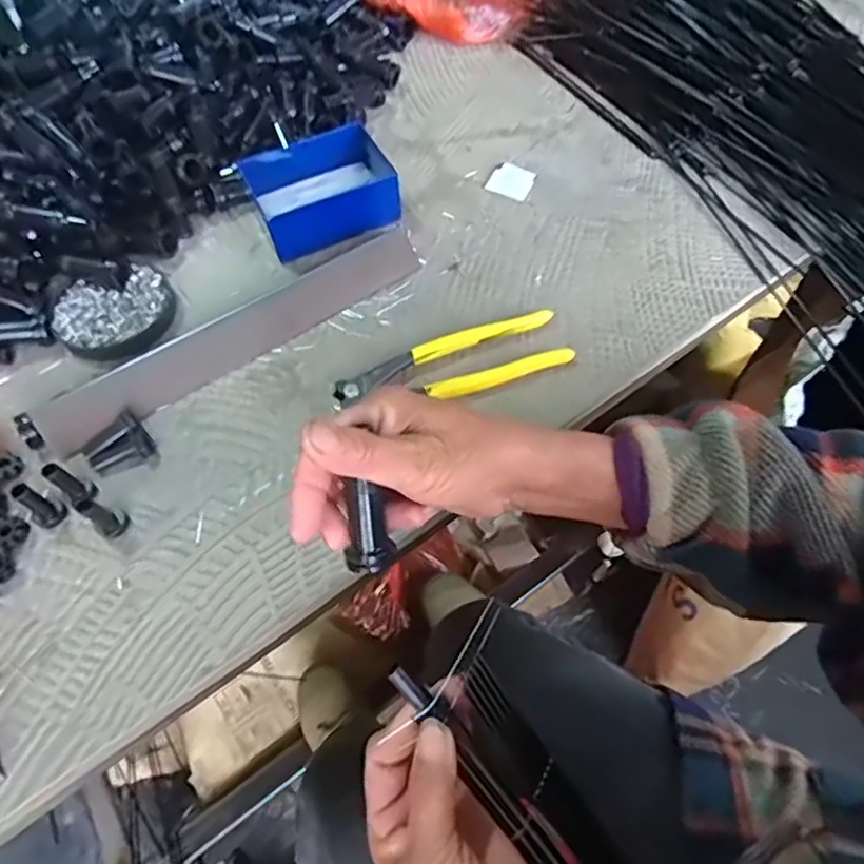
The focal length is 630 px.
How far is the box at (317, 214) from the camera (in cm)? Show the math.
Opposite edges: (261, 215), (393, 166)
Actual span parallel to the image plane ≈ 11.3 cm
Span in the image = √((393 − 261)² + (215 − 166)²) = 141 px
Distance = focal length × actual span ÷ span in the image = 630 × 11.3 ÷ 141 = 50.5 cm
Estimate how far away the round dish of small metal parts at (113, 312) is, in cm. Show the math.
Opposite edges: (50, 313), (177, 312)
Actual span parallel to the image plane ≈ 9.4 cm
Span in the image = √((177 − 50)² + (313 − 312)²) = 127 px
Distance = focal length × actual span ÷ span in the image = 630 × 9.4 ÷ 127 = 46.6 cm
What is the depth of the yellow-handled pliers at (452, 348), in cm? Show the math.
Opposite edges: (334, 384), (543, 326)
Actual span parallel to the image plane ≈ 14.8 cm
Span in the image = √((543 − 334)² + (384 − 326)²) = 217 px
Distance = focal length × actual span ÷ span in the image = 630 × 14.8 ÷ 217 = 43.0 cm
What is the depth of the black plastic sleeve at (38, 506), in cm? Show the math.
Opposite edges: (10, 490), (63, 520)
Actual span parallel to the image plane ≈ 3.6 cm
Span in the image = √((63 − 10)² + (520 − 490)²) = 61 px
Distance = focal length × actual span ÷ span in the image = 630 × 3.6 ÷ 61 = 37.2 cm
